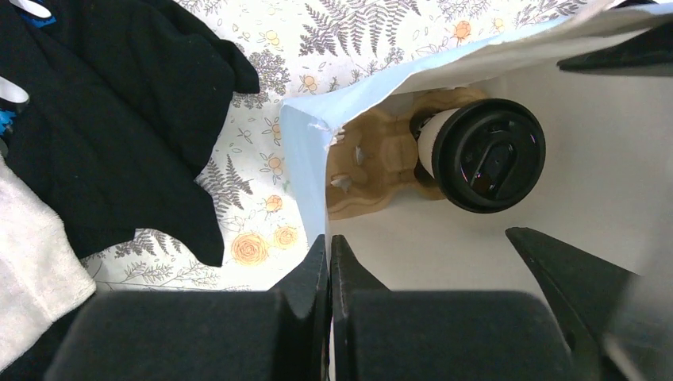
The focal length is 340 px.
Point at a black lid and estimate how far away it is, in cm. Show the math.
Pixel: (489, 143)
Endpoints: (488, 99), (488, 212)
Span in pixels = 212 − 99 = 113 px
Physical span ≈ 8.5 cm
Depth = focal length × physical span ÷ span in pixels = 340 × 8.5 ÷ 113 = 25.6 cm
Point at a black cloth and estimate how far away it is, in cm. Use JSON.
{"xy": [129, 79], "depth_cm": 31.0}
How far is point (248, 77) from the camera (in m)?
0.332
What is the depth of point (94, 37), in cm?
29.6
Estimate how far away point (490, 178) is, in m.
0.258
